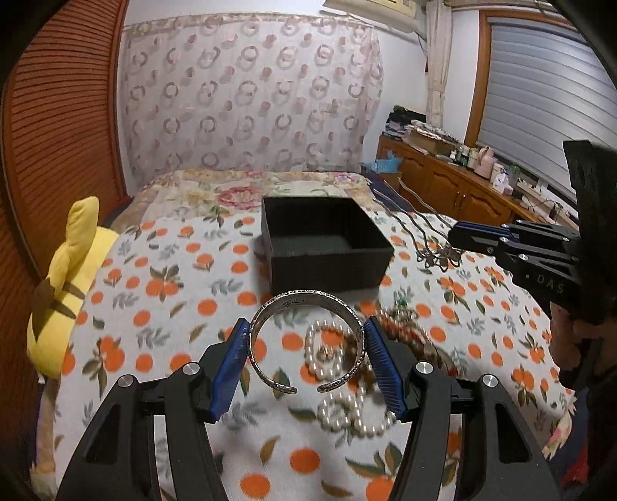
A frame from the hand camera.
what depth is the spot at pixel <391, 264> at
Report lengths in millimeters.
~311 millimeters
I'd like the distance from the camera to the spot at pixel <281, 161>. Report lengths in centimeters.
~201.6 centimeters
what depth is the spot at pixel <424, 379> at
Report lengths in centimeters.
~6.7 centimeters
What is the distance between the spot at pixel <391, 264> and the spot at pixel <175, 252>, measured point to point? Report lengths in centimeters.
~29.2 centimeters
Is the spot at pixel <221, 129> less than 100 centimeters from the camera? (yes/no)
no
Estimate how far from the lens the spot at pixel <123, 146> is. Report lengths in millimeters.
~1412 millimeters
